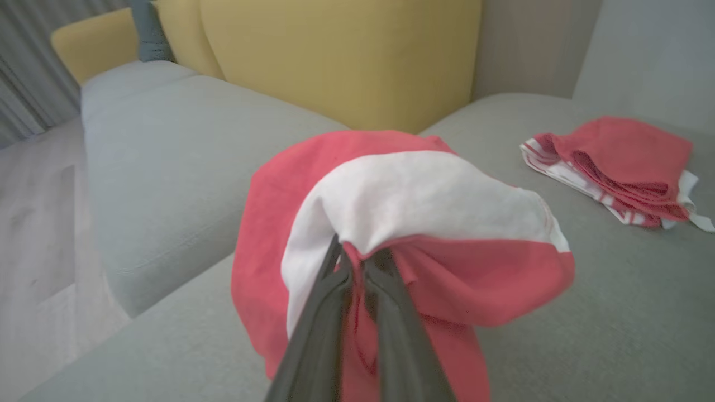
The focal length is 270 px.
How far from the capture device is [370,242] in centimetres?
8.7

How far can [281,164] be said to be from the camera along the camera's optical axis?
13.0 centimetres

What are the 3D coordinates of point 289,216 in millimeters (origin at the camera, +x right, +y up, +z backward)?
(-31, -2, -126)

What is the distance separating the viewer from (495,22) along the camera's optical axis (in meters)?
0.62

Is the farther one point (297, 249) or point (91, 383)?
point (91, 383)

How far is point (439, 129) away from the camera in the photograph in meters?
0.52

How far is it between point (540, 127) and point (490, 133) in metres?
0.09

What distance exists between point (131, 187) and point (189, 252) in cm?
23.9

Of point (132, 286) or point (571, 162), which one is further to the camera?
point (132, 286)

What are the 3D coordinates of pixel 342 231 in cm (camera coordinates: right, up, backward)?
(-0.5, -0.6, -8.7)

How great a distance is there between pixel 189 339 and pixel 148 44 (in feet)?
7.28

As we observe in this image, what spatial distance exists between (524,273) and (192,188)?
54.2 cm

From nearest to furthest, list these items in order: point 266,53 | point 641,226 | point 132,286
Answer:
point 641,226 → point 132,286 → point 266,53

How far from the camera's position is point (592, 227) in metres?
0.28

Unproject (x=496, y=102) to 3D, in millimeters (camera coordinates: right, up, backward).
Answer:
(300, 239, -583)

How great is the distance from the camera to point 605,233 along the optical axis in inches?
10.94

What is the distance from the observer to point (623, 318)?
218 mm

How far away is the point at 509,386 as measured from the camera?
195 mm

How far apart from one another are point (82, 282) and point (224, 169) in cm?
81.3

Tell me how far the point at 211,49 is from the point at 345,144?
1.51m

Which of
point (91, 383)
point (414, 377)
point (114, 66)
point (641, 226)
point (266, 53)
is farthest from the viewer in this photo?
point (114, 66)

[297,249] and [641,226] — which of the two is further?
[641,226]

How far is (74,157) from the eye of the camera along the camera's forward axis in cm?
169.6
